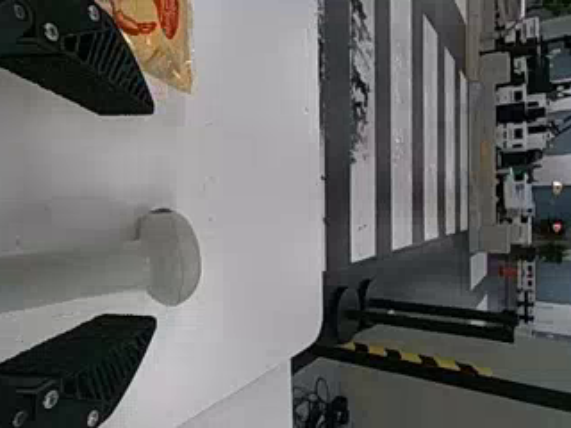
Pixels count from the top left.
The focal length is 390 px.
**Question:** Give me the depth of the spot at (380, 266).
(a) 533 centimeters
(b) 281 centimeters
(c) 1915 centimeters
(d) 1010 centimeters
**Answer:** b

**Question:** Give me the depth of the spot at (261, 245).
(a) 29 centimeters
(b) 67 centimeters
(c) 44 centimeters
**Answer:** c

**Question:** Give me the depth of the spot at (468, 157).
(a) 276 centimeters
(b) 191 centimeters
(c) 576 centimeters
(d) 399 centimeters
**Answer:** c

**Question:** Give me the depth of the scanner at (168, 257).
(a) 26 centimeters
(b) 50 centimeters
**Answer:** a

**Question:** Give me the depth of the spot at (439, 209).
(a) 205 centimeters
(b) 429 centimeters
**Answer:** b

**Question:** Give me the depth of the spot at (38, 202).
(a) 80 centimeters
(b) 45 centimeters
(c) 142 centimeters
(d) 25 centimeters
**Answer:** d

